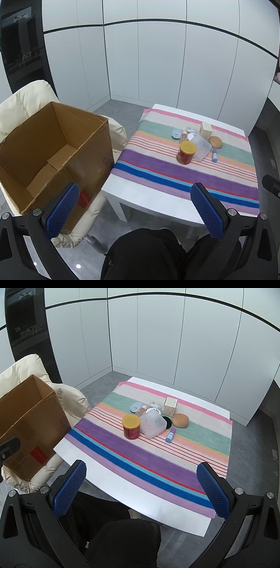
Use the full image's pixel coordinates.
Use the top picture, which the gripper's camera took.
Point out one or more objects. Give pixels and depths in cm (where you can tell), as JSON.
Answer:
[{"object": "cardboard box", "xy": [53, 155], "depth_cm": 46.7}, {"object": "chair", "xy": [6, 112]}]

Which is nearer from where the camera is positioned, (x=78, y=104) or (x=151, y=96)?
(x=78, y=104)

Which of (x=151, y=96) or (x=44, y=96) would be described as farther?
(x=151, y=96)

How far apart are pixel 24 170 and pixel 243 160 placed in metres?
0.863

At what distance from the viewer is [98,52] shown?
1179 millimetres

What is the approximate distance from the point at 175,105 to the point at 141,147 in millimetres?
1051

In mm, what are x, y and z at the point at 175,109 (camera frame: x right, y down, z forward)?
(188, -166, 680)

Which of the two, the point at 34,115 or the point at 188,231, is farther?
the point at 188,231

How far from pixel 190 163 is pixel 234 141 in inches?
11.67

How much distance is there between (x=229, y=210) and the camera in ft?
0.201

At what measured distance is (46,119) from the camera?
39.0 centimetres

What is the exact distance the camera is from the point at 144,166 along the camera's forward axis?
0.416 m

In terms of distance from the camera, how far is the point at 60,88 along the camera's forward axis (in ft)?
3.180

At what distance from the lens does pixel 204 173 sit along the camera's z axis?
396mm

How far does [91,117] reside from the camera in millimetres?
345

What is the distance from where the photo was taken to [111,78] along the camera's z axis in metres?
1.497

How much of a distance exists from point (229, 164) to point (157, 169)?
0.289m

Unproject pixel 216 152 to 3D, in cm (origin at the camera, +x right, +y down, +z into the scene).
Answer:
(29.3, 4.7, 44.6)
